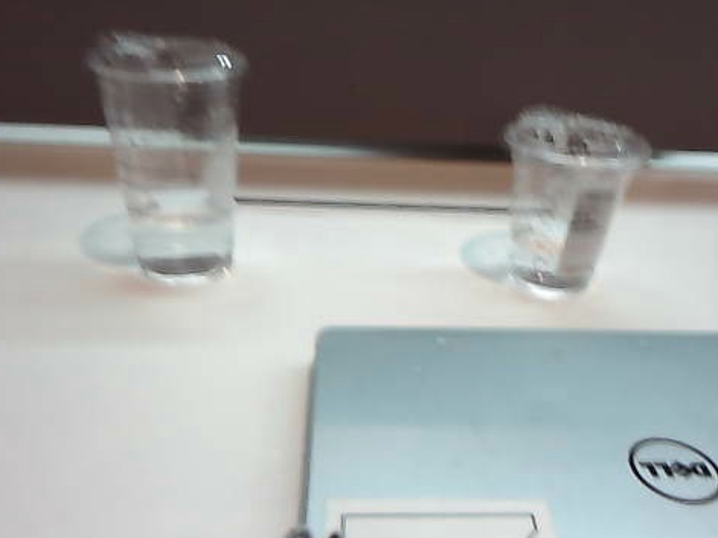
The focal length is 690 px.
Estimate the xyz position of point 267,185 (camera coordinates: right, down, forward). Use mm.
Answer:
(-85, -78, 646)

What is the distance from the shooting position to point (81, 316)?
0.44 meters

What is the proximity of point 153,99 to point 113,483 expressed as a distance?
218 mm

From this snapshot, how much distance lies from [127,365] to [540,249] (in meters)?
0.27

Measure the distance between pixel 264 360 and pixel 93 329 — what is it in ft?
0.35

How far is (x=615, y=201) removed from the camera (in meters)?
0.45

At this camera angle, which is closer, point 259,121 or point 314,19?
point 314,19

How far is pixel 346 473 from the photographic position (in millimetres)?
297

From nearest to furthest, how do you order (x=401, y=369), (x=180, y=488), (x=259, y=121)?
(x=180, y=488) < (x=401, y=369) < (x=259, y=121)

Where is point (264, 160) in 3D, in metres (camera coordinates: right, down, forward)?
(-0.095, -0.109, 0.706)

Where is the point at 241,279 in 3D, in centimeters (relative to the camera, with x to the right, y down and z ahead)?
(-8.2, 0.8, 48.6)

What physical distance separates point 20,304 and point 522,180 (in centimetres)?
33.2

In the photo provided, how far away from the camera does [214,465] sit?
326 millimetres

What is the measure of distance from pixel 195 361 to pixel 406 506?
168 mm

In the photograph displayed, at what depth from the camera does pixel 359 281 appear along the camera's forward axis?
0.49 m

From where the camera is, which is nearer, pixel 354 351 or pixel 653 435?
pixel 653 435

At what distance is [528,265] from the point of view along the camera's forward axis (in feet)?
1.57

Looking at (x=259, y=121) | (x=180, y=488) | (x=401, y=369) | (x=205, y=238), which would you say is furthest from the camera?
(x=259, y=121)

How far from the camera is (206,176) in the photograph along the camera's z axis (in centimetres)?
44.8

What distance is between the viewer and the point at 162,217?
45.4cm

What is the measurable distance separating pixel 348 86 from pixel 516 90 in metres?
0.17

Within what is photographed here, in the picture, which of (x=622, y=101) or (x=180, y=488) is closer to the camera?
(x=180, y=488)

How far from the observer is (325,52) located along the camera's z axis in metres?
0.67
